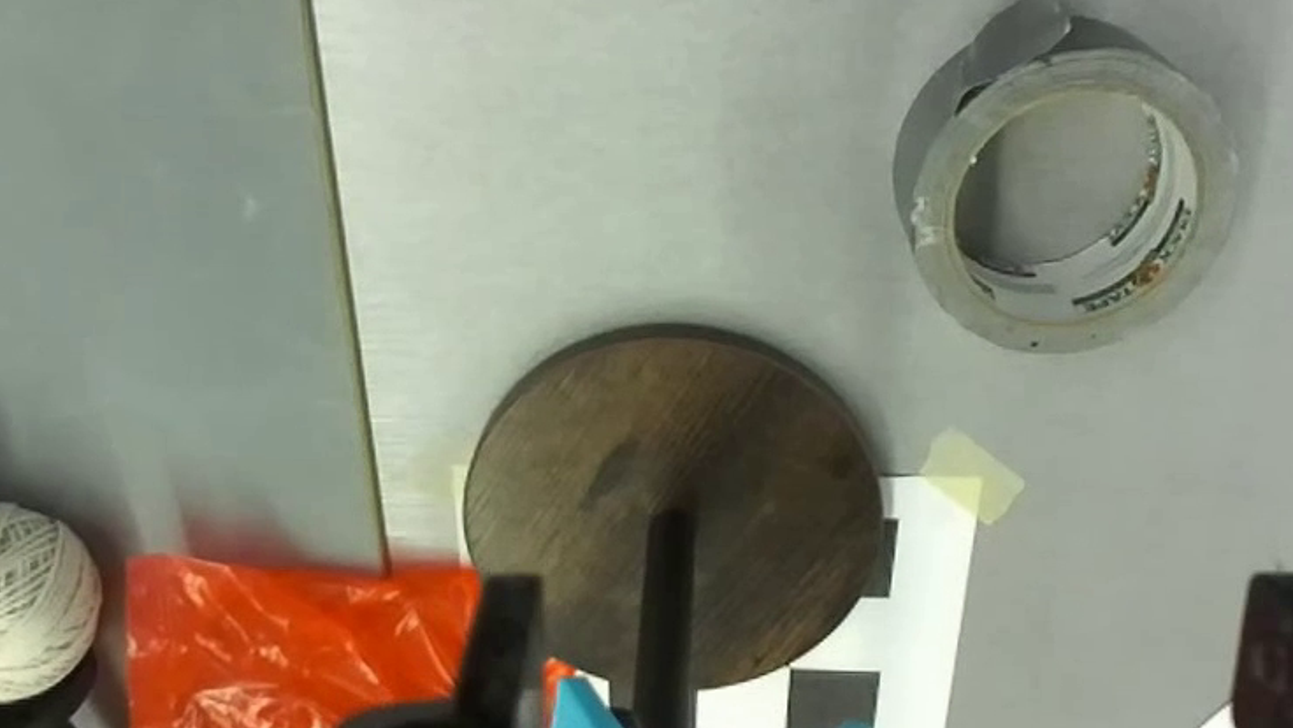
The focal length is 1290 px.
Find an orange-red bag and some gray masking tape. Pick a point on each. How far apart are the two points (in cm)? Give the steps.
Orange-red bag: pixel (274, 649), depth ~ 54.5 cm
Gray masking tape: pixel (1047, 306), depth ~ 43.8 cm
Gap in the image plane ~ 32.2 cm
Depth gap = 54.5 - 43.8 = 10.7 cm
Distance = sqrt(gap in the image plane**2 + depth gap**2) = sqrt(32.2**2 + 10.7**2) = 33.9 cm
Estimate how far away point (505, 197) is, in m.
0.472
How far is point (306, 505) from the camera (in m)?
0.540
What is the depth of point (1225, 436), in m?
0.502
